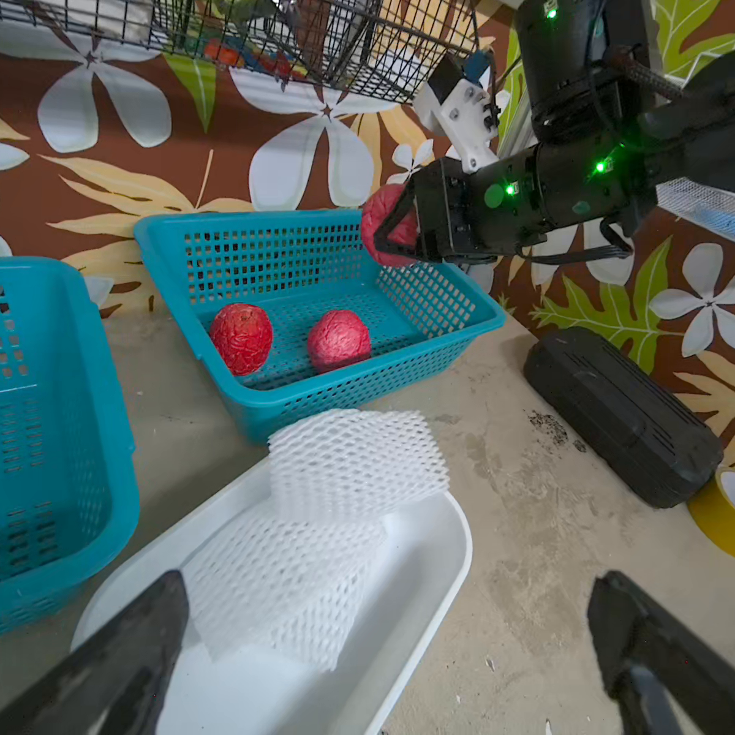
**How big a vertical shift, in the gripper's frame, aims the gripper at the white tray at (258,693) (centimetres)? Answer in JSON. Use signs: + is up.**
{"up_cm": -21.2}

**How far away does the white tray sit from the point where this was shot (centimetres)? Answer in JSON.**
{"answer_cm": 26.7}

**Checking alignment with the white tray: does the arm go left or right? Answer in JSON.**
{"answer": "left"}

